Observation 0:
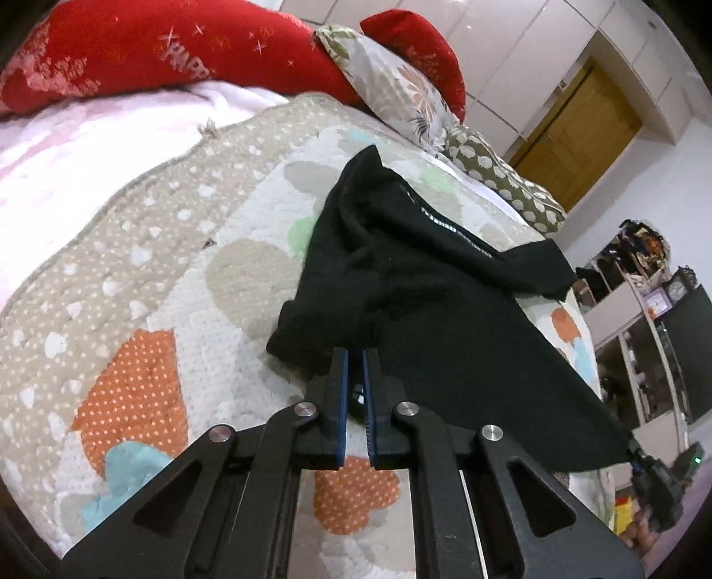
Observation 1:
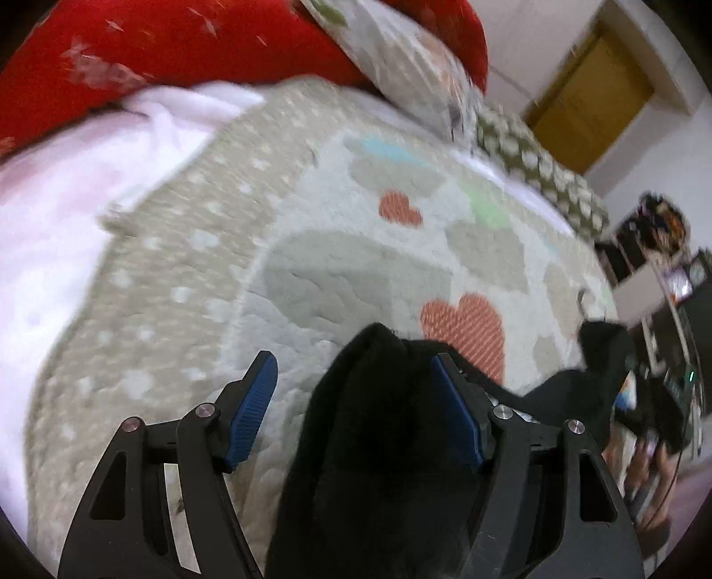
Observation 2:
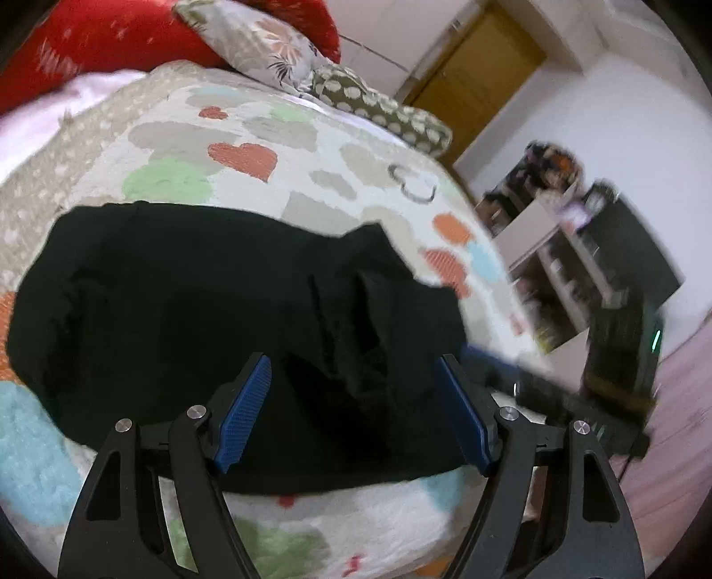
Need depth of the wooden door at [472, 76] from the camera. Approximately 196.9 cm
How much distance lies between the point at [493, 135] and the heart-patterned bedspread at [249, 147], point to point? Approximately 312.9 cm
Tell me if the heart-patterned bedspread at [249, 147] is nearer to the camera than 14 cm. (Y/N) N
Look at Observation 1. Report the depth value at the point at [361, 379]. Approximately 15.0 cm
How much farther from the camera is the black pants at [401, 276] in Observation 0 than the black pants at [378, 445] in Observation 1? 9.6 cm
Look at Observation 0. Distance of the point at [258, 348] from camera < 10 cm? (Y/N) N
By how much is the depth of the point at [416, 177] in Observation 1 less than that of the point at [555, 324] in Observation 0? 9.0 cm
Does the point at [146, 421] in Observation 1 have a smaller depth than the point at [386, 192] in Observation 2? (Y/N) Y
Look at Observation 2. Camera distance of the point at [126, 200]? Approximately 17.0 cm
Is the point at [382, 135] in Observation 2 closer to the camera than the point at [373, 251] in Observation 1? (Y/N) N
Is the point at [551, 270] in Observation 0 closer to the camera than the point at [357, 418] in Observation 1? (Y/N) N
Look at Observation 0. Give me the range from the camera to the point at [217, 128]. Approximately 25.9 cm
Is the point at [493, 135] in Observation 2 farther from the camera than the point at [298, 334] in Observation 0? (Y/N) Y
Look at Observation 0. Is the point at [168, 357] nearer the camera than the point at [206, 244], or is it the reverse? The point at [168, 357]
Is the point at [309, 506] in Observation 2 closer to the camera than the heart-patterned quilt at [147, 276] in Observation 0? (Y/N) Y
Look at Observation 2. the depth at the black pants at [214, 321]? Approximately 14.4 cm
